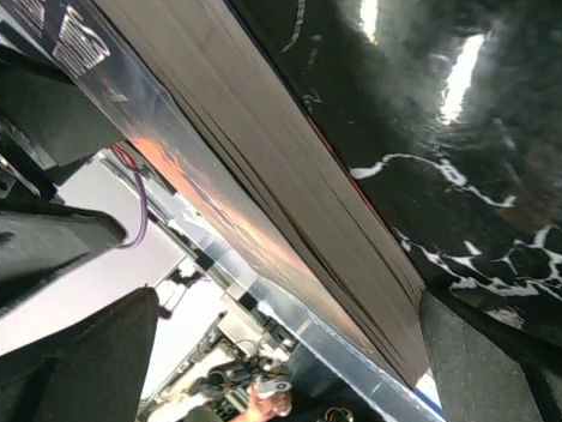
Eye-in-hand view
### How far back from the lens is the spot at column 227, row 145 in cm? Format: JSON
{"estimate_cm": 11.1}

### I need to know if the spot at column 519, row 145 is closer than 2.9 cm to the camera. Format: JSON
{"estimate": false}

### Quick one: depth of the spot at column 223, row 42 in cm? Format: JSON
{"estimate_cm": 10.4}

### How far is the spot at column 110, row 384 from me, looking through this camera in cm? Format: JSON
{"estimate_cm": 11.0}

